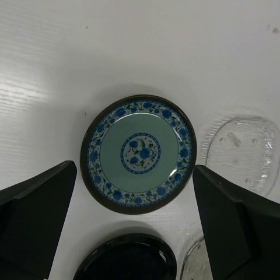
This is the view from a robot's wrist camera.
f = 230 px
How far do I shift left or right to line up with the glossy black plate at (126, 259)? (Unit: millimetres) Probably 16 millimetres left.
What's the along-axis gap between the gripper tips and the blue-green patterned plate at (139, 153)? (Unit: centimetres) 9.2 centimetres in the pointing direction.
